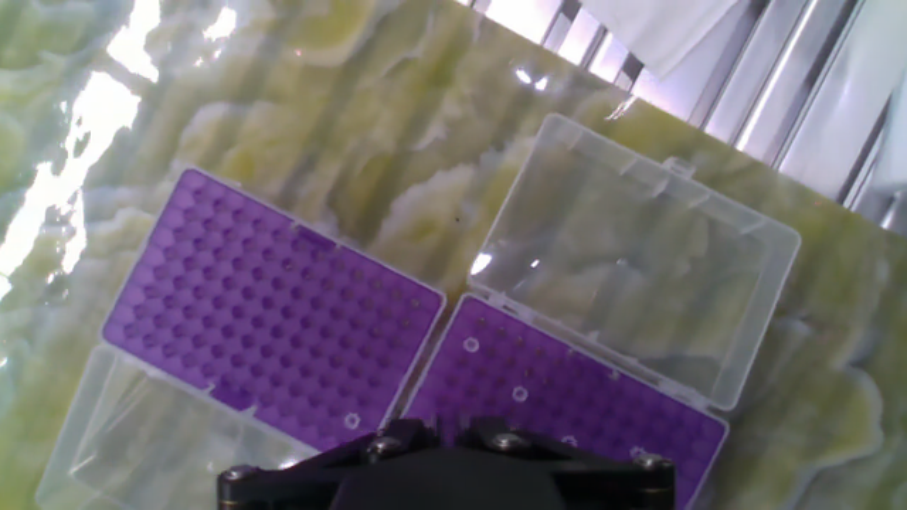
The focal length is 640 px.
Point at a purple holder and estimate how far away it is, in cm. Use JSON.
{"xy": [505, 373], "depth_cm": 26.1}
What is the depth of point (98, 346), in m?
0.308
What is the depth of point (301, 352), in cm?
26.4
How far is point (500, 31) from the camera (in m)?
0.306
